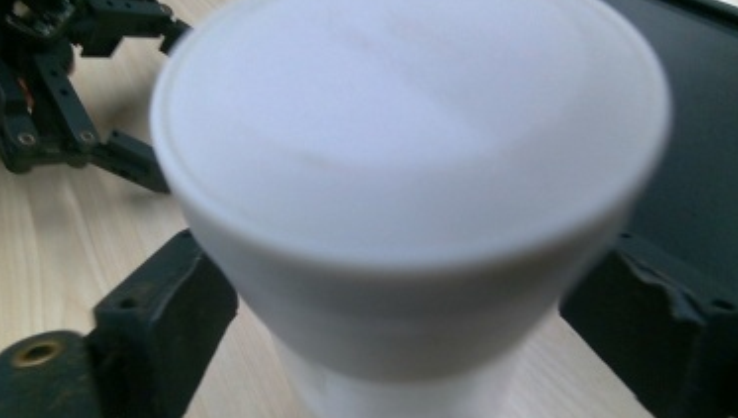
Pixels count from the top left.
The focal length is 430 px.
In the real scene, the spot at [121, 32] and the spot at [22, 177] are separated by 9cm, point to point.
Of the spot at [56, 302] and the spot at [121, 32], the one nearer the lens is the spot at [56, 302].
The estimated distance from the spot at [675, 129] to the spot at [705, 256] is 8cm.
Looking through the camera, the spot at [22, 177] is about 21cm away.
